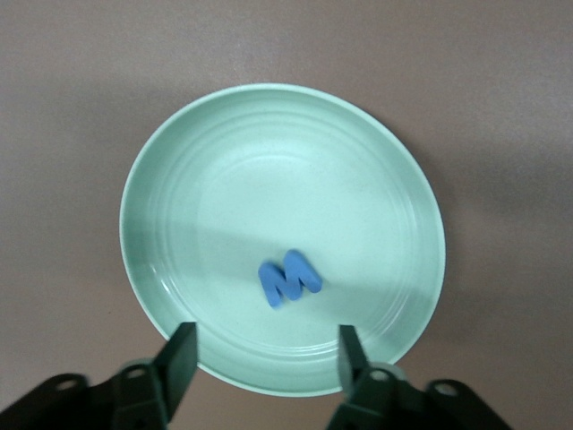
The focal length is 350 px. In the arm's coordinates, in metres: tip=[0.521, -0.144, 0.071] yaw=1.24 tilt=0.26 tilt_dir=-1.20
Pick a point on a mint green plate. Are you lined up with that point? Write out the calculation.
Mint green plate: at (282, 236)
Where the gripper would land: (293, 290)
Gap right in the picture ≈ -0.008 m
Gap up in the picture ≈ 0.033 m
Picture right, in the arm's axes = (cos(yaw), sin(yaw)) = (cos(1.24), sin(1.24)) = (0.325, 0.946)
Picture up, in the arm's axes = (-sin(yaw), cos(yaw)) = (-0.946, 0.325)
Move = gap right × picture right + gap up × picture up = -0.008 × (0.325, 0.946) + 0.033 × (-0.946, 0.325) = (-0.034, 0.003) m
New position = tip + move = (0.521, -0.144) + (-0.034, 0.003) = (0.487, -0.141) m
Length of the move = √((-0.034)² + 0.003²) = 0.034 m
Lined up (within 0.02 m)? 0.034 ≥ 0.02, so no
